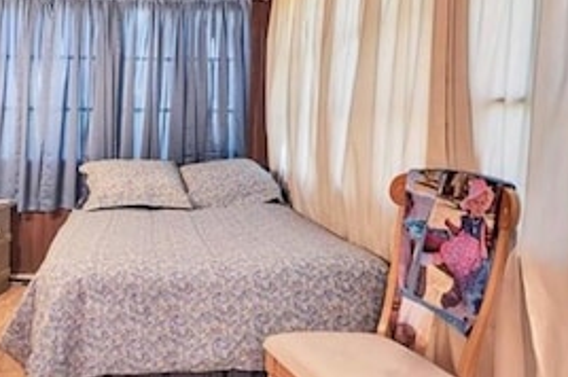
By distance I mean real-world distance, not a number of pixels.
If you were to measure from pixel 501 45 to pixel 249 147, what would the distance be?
258 cm

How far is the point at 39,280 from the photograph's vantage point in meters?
2.03

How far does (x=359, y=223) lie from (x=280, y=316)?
0.68 meters

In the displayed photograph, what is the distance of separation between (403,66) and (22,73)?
109 inches

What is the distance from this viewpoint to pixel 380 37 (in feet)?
8.41

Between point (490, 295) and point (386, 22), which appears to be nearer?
point (490, 295)

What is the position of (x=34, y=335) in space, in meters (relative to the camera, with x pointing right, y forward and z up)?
(-0.98, 1.98, -0.58)

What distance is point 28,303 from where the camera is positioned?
6.86 ft

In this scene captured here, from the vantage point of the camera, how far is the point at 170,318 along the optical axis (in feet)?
6.93

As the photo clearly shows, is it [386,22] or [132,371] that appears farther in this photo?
[386,22]

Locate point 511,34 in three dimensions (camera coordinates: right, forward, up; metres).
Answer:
(0.70, 1.89, 0.51)

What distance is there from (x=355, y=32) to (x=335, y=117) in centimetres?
46

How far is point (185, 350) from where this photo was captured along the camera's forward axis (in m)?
2.14

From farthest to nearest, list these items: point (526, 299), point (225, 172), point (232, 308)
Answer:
point (225, 172) → point (232, 308) → point (526, 299)

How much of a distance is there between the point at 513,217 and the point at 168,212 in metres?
2.04

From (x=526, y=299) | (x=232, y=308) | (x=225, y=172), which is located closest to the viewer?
(x=526, y=299)

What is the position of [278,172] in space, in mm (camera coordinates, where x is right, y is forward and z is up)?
(-77, 3885, 126)

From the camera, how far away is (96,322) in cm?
203

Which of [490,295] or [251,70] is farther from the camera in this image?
[251,70]

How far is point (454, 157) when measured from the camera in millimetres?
2143

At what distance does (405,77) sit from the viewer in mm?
2393

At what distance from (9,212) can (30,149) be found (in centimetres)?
51

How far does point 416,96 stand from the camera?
2347 mm
